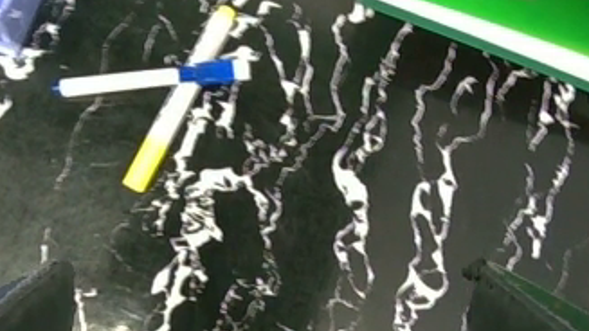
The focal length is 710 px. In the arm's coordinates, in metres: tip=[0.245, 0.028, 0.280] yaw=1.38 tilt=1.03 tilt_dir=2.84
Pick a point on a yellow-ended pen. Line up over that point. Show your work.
Yellow-ended pen: pixel (172, 116)
Spot straight below the gripper: (191, 288)
Gap right in the picture ~ -0.013 m
Gap up in the picture ~ 0.100 m
Picture right, in the arm's axes = (cos(yaw), sin(yaw)) = (cos(1.38), sin(1.38)) = (0.190, 0.982)
Picture up, in the arm's axes = (-sin(yaw), cos(yaw)) = (-0.982, 0.190)
Move = gap right * picture right + gap up * picture up = -0.013 * (0.190, 0.982) + 0.100 * (-0.982, 0.190) = (-0.101, 0.006) m
Target = tip + move = (0.245, 0.028) + (-0.101, 0.006) = (0.144, 0.034) m
Length of the move = sqrt((-0.101)**2 + 0.006**2) = 0.101 m
Lined up before the move (within 0.02 m)? 0.101 >= 0.02, so no
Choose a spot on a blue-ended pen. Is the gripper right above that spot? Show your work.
Blue-ended pen: pixel (224, 71)
Spot straight below the gripper: (191, 288)
Gap right in the picture ~ 0.015 m
Gap up in the picture ~ 0.123 m
Picture right, in the arm's axes = (cos(yaw), sin(yaw)) = (cos(1.38), sin(1.38)) = (0.190, 0.982)
Picture up, in the arm's axes = (-sin(yaw), cos(yaw)) = (-0.982, 0.190)
Move = gap right * picture right + gap up * picture up = 0.015 * (0.190, 0.982) + 0.123 * (-0.982, 0.190) = (-0.118, 0.038) m
Target = tip + move = (0.245, 0.028) + (-0.118, 0.038) = (0.127, 0.066) m
Length of the move = sqrt((-0.118)**2 + 0.038**2) = 0.124 m
Lined up (within 0.02 m)? 0.124 >= 0.02, so no
